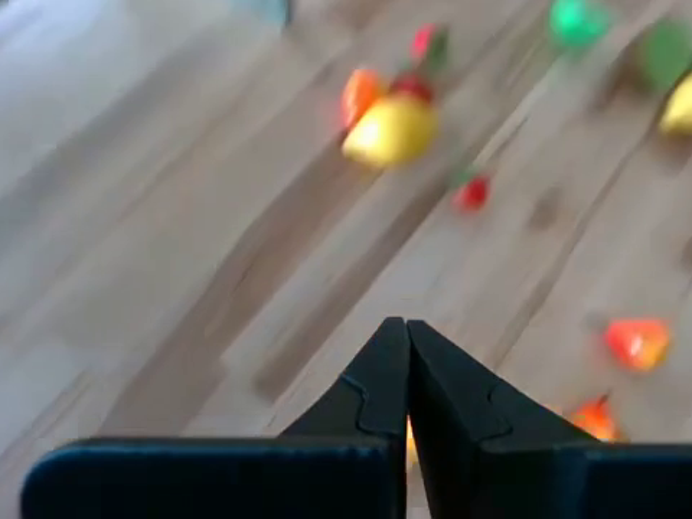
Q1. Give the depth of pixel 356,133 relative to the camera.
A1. 31.3 cm.

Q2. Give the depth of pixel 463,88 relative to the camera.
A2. 36.0 cm.

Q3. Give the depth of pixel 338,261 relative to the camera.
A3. 31.1 cm.

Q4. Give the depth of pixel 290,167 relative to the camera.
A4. 32.7 cm.

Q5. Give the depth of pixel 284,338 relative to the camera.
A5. 29.4 cm.

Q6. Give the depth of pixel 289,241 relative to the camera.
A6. 31.2 cm.

